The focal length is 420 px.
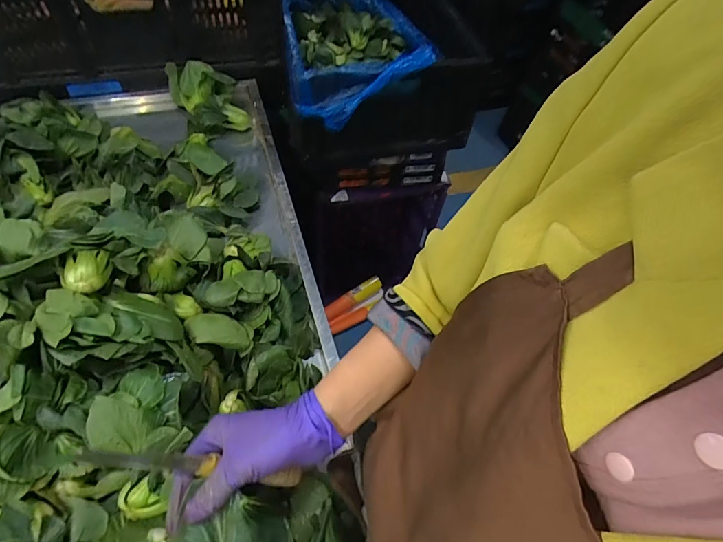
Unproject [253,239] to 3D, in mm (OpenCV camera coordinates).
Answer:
(-170, -49, 654)

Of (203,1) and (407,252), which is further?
(407,252)

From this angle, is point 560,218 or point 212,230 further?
point 212,230

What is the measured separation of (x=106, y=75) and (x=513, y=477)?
1.01m

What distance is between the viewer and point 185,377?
47.0 centimetres

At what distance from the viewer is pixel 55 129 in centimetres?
71.9

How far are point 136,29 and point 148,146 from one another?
23.3cm

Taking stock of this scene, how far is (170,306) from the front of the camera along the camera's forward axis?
1.755ft

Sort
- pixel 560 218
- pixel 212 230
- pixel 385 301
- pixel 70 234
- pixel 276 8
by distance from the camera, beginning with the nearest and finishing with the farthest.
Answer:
pixel 560 218
pixel 385 301
pixel 70 234
pixel 212 230
pixel 276 8

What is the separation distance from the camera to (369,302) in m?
1.56

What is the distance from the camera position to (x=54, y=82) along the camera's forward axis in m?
0.81

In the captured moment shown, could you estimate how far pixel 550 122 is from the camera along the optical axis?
25.5 centimetres

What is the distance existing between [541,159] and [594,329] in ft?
0.38

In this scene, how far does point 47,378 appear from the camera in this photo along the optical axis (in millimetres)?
415

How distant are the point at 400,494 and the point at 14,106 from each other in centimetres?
90.3

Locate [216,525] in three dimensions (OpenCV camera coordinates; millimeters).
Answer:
(-122, 214, 350)

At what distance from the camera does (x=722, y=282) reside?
14.9 centimetres

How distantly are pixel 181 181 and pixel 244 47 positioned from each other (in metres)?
0.35

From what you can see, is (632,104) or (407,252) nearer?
(632,104)

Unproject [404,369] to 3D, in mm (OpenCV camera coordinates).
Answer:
(40, 91, 384)

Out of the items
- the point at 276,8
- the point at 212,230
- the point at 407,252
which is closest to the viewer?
the point at 212,230

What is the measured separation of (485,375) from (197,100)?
0.81 metres

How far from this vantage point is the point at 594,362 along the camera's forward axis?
181 mm
